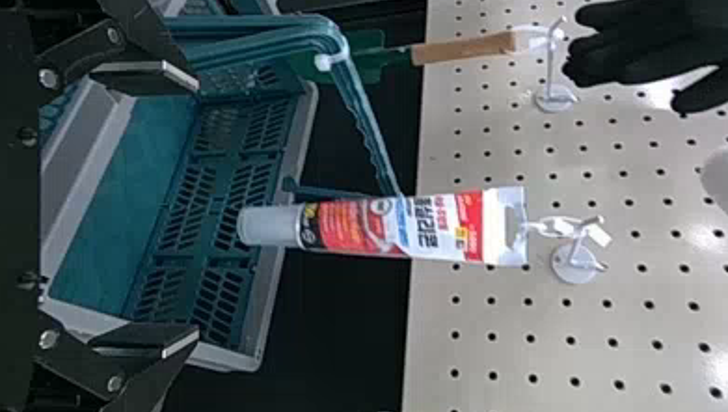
Camera-wise, the spot at pixel <390, 317> or the spot at pixel <507, 288>, which is closer?
a. the spot at pixel <507, 288>
b. the spot at pixel <390, 317>
=> a. the spot at pixel <507, 288>
Which is further off, the spot at pixel <181, 32> or the spot at pixel <563, 405>?
a. the spot at pixel <181, 32>
b. the spot at pixel <563, 405>
=> b. the spot at pixel <563, 405>
Going by depth from the camera, is the spot at pixel <49, 178> the nearer one relative to the spot at pixel <663, 310>?
a. Yes
b. No
=> a. Yes
Find the depth of the spot at pixel <620, 164>.
a. 8.3 centimeters
b. 17.2 centimeters
c. 35.7 centimeters
=> c. 35.7 centimeters
